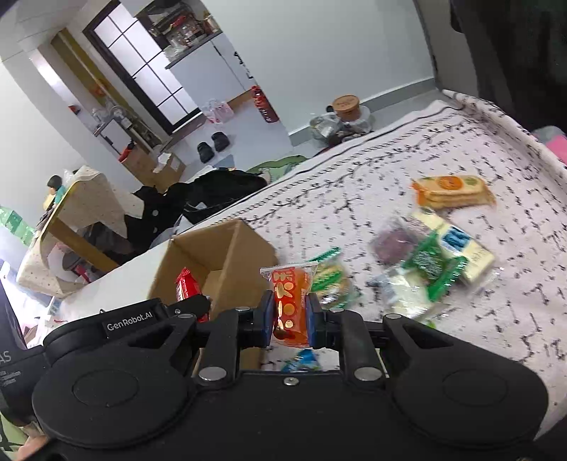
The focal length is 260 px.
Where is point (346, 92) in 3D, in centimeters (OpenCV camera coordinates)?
(27.6, -71.3, 118.7)

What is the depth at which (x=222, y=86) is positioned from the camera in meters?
2.097

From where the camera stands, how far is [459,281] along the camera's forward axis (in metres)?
0.233

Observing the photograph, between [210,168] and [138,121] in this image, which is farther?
[138,121]

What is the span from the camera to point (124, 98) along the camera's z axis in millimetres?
2318

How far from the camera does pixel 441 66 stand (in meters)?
0.962

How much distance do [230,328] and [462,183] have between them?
0.292 m

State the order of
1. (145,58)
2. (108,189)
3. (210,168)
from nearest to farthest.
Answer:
(108,189) → (210,168) → (145,58)

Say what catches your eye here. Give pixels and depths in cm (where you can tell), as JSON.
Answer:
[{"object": "orange snack packet", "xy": [289, 294], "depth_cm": 12.8}, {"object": "box", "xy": [226, 245]}, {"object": "patterned cloth", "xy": [460, 142], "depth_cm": 31.3}, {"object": "green packet", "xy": [434, 266], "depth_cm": 21.4}, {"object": "orange cracker pack", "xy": [452, 192], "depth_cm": 25.4}, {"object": "yellow-white packet", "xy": [460, 245], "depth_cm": 22.8}]

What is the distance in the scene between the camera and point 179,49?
5.931 feet

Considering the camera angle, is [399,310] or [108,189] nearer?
[399,310]

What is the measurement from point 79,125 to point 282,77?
1331mm

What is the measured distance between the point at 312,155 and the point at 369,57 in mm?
589

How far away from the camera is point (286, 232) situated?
1.310 feet

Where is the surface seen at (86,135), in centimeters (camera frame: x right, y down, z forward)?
(-132.7, -63.1, 124.1)

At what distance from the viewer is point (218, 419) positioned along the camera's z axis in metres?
0.042

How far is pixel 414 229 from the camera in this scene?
0.267 m

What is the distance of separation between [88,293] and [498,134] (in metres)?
1.083
